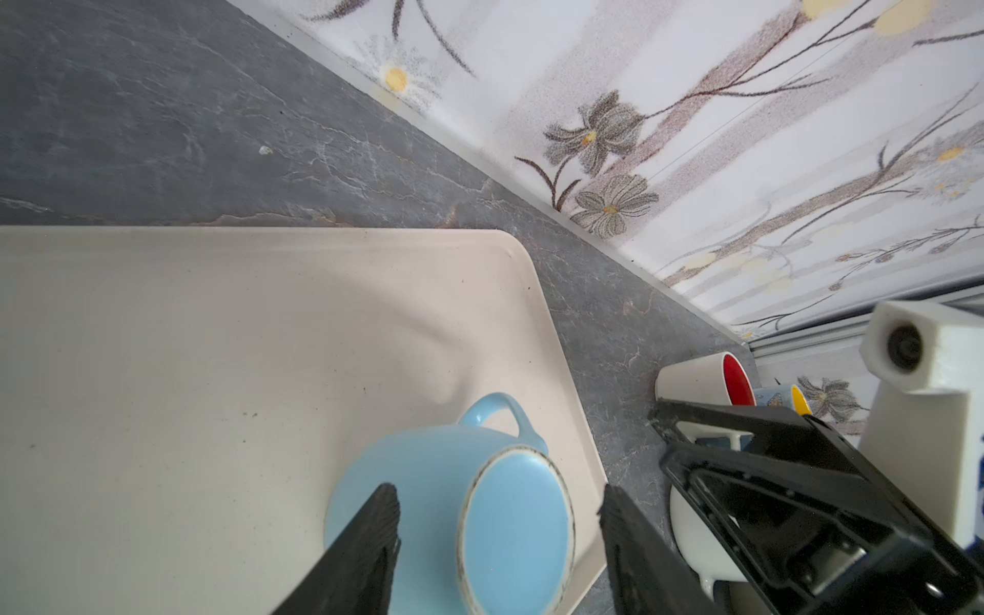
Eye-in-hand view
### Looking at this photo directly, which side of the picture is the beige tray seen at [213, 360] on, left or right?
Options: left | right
left

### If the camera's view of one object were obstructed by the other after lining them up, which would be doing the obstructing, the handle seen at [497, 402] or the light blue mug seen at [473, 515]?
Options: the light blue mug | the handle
the light blue mug

